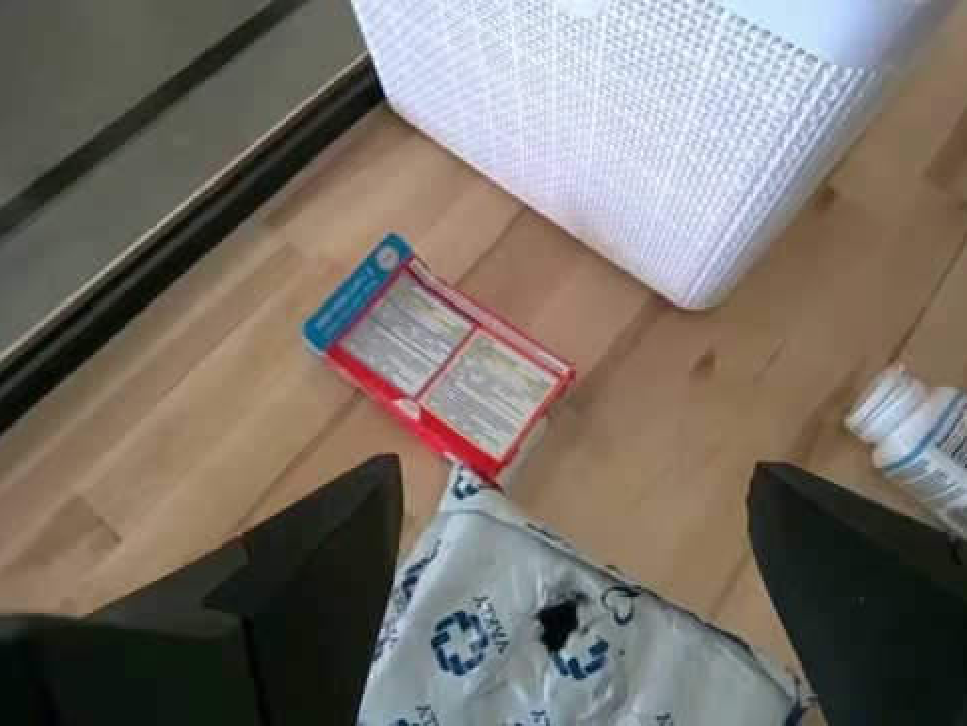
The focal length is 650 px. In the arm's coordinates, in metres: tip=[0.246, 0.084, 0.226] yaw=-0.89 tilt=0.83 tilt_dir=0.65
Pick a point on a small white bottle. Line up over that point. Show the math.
Small white bottle: pixel (965, 464)
Where the gripper would land: (527, 623)
Gap right in the image ≈ 0.207 m
Gap up in the image ≈ 0.069 m
Image right, in the arm's axes = (cos(yaw), sin(yaw)) = (cos(-0.89), sin(-0.89)) = (0.629, -0.777)
Image up, in the arm's axes = (-sin(yaw), cos(yaw)) = (0.777, 0.629)
Move = gap right × image right + gap up × image up = 0.207 × (0.629, -0.777) + 0.069 × (0.777, 0.629) = (0.184, -0.117) m
Goal = tip + move = (0.246, 0.084) + (0.184, -0.117) = (0.430, -0.033) m
Length of the move = √(0.184² + (-0.117)²) = 0.218 m
Lined up before the move (within 0.02 m)? 0.218 ≥ 0.02, so no
